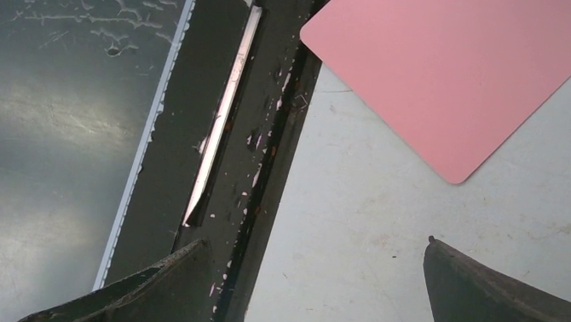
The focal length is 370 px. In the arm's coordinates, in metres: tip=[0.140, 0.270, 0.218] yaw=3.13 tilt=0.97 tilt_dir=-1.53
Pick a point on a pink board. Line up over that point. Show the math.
Pink board: at (452, 64)
Going straight down, the gripper lands at: (334, 237)
Gap right in the picture ~ 0.116 m
Gap up in the picture ~ 0.167 m
Picture right, in the arm's axes = (cos(yaw), sin(yaw)) = (cos(3.13), sin(3.13)) = (-1.000, 0.012)
Picture up, in the arm's axes = (-sin(yaw), cos(yaw)) = (-0.012, -1.000)
Move = gap right * picture right + gap up * picture up = 0.116 * (-1.000, 0.012) + 0.167 * (-0.012, -1.000) = (-0.118, -0.166) m
Target = tip + move = (0.140, 0.270) + (-0.118, -0.166) = (0.022, 0.104) m
Distance to move = sqrt((-0.118)**2 + (-0.166)**2) = 0.204 m
Lined up already (within 0.02 m)? 0.204 >= 0.02, so no
